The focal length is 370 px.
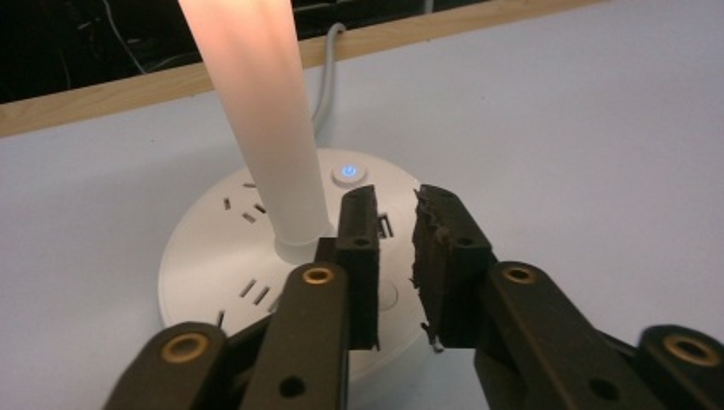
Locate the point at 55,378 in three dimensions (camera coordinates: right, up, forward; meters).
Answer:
(-0.121, -0.068, 0.146)

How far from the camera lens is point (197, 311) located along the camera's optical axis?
0.424ft

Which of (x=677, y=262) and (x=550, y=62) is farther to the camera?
(x=550, y=62)

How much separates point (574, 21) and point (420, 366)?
34.3 cm

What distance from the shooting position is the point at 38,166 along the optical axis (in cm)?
23.4

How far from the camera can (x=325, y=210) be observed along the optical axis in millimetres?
135

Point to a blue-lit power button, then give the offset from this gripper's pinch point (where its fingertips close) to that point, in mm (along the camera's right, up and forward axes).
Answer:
[347, 171], offset (-16, 23, 57)

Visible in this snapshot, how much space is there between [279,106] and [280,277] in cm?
6.8

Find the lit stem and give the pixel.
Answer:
(265, 120)

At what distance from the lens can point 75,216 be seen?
0.204 m

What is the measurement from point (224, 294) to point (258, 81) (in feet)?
0.265

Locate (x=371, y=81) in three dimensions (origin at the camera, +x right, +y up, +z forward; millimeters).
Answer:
(7, 95, 283)

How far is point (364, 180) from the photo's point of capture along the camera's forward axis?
16.9cm

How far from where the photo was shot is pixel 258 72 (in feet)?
0.283

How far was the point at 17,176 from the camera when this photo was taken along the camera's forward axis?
0.751 feet

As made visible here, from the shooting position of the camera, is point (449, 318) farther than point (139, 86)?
No

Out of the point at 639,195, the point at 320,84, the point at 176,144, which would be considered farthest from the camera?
the point at 320,84

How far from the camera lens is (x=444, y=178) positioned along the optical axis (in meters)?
0.209

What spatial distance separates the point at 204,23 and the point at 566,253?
0.561ft
